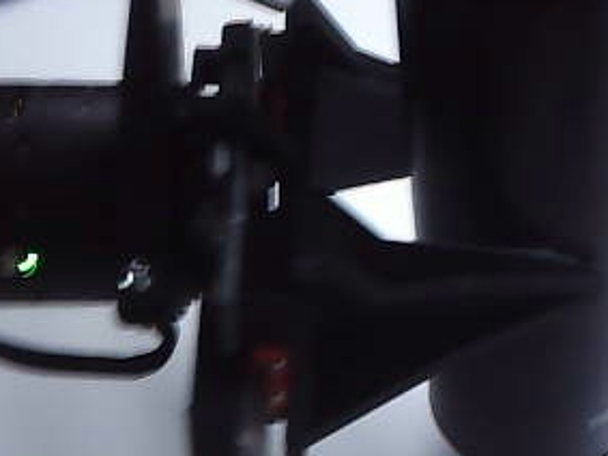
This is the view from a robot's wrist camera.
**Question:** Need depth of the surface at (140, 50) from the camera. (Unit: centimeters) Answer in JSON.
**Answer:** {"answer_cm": 21.2}

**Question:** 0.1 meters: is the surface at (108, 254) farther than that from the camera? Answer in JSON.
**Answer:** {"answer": true}

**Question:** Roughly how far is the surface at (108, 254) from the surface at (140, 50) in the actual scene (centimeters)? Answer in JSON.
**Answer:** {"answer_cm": 4.9}

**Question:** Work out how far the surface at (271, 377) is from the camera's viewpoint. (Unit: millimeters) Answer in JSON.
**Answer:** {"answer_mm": 198}

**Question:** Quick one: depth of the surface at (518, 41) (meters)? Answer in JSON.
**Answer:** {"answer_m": 0.197}

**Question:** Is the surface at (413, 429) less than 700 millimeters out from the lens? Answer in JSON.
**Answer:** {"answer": true}

